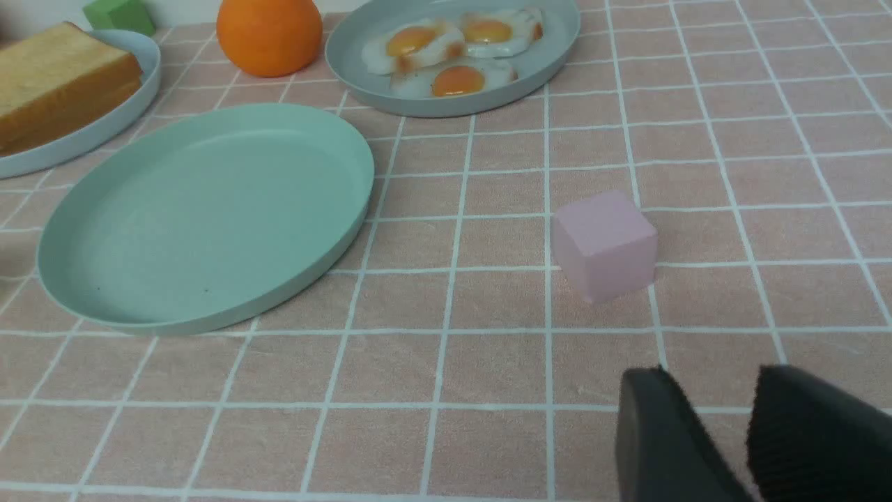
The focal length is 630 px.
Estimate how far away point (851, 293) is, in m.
0.28
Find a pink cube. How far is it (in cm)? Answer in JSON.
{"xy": [605, 244], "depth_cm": 27.2}
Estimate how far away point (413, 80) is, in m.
0.45
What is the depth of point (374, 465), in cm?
25.1
